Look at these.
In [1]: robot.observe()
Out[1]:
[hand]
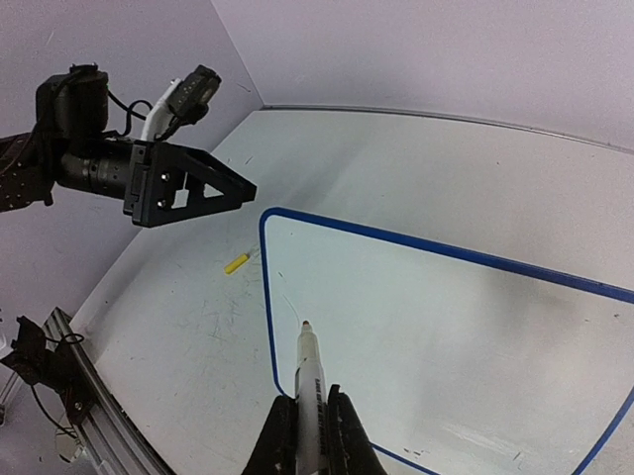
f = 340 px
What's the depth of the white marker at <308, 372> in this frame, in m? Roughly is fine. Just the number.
0.10
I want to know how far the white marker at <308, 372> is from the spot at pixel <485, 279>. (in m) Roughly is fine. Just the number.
0.13
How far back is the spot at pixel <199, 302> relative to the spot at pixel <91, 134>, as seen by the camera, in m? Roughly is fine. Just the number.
0.24
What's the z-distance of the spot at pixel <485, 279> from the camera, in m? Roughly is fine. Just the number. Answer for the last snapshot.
0.18
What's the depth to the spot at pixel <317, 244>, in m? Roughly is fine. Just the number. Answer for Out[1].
0.25
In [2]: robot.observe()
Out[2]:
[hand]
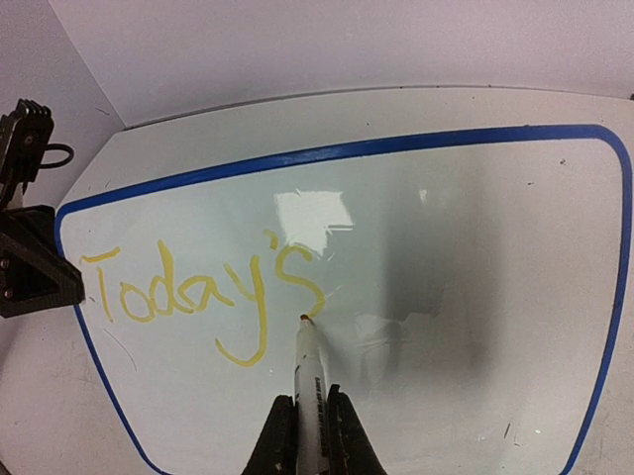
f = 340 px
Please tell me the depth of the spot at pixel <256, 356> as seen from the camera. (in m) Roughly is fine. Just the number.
0.16
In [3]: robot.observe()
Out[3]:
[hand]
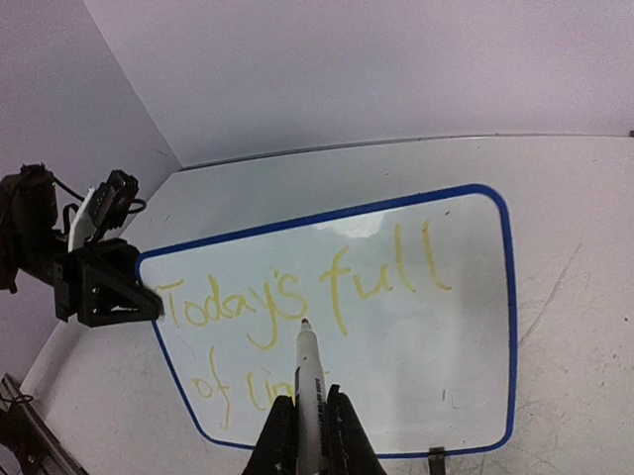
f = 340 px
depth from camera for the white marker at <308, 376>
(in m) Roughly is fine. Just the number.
0.10
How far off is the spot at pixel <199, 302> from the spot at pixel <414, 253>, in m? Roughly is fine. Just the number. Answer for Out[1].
0.39
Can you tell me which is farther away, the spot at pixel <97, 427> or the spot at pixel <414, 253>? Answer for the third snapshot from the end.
spot at pixel <97, 427>
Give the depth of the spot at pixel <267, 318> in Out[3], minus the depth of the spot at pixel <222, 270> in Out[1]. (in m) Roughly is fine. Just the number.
-0.28
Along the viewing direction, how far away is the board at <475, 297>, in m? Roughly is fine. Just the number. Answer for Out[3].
0.20
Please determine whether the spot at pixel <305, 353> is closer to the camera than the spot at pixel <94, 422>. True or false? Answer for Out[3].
true
